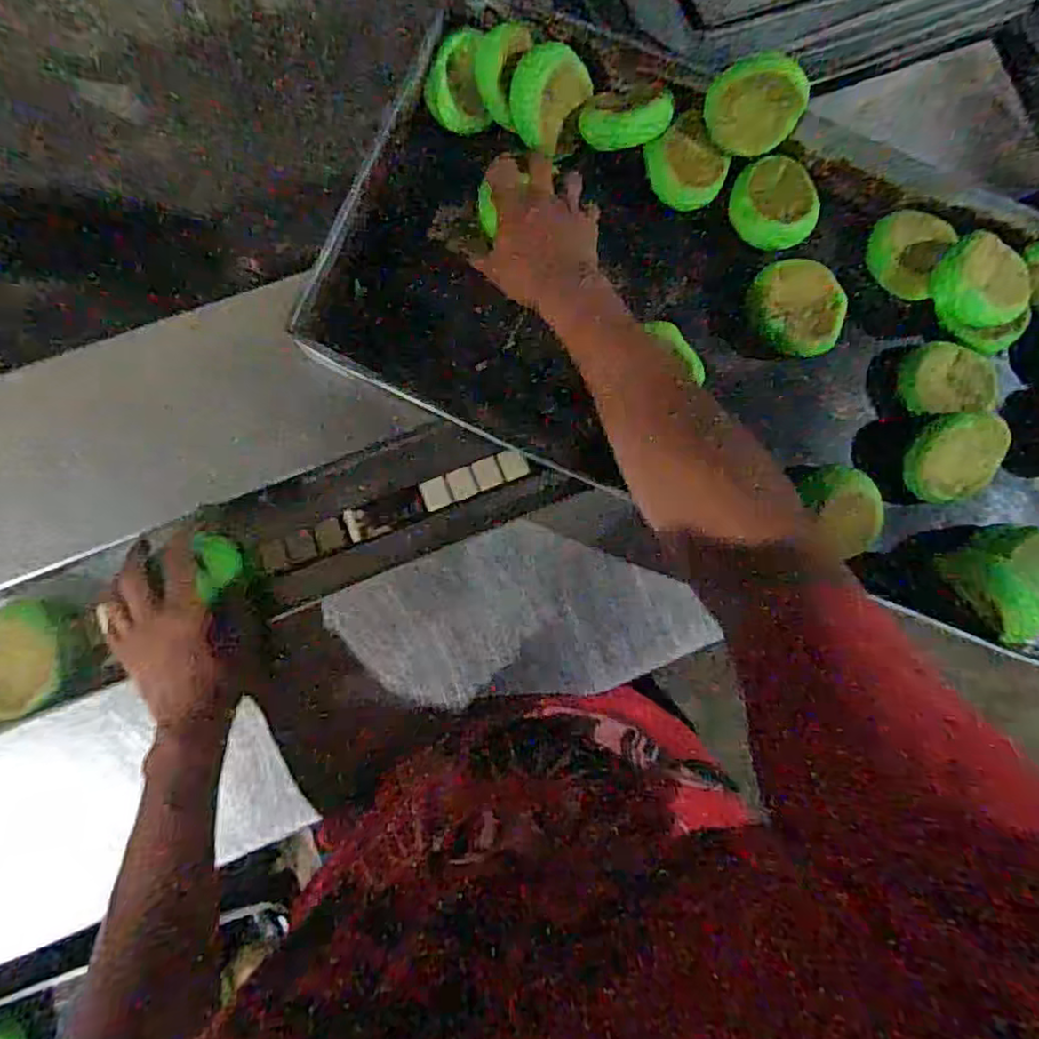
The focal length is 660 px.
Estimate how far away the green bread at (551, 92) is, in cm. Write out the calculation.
Edge pixels: (573, 49), (519, 138)
True size ≈ 9.1 cm
Size in the image = sqrt((573 - 519)^2 + (138 - 49)^2) = 104 px
Depth = focal length * true size / size in the image = 660 * 9.1 / 104 = 57.8 cm
